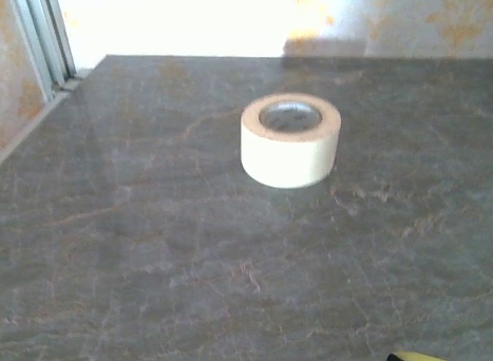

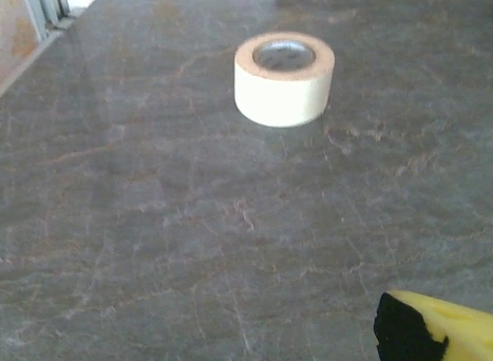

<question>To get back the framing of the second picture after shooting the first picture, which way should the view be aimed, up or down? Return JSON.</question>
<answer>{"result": "down"}</answer>
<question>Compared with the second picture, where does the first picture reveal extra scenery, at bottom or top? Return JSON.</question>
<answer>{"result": "top"}</answer>
